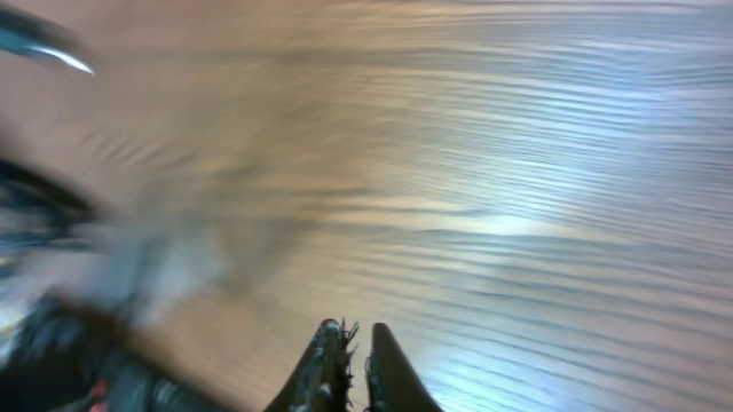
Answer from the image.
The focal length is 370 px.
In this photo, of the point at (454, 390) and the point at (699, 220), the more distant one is the point at (454, 390).
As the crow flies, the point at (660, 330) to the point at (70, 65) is 62 centimeters.
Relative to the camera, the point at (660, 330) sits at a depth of 18 centimeters.
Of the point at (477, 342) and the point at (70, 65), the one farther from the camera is the point at (70, 65).
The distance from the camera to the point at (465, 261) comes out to 22 centimeters.
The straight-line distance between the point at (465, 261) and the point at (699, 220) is 11 centimeters.
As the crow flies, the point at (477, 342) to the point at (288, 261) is 15 centimeters.
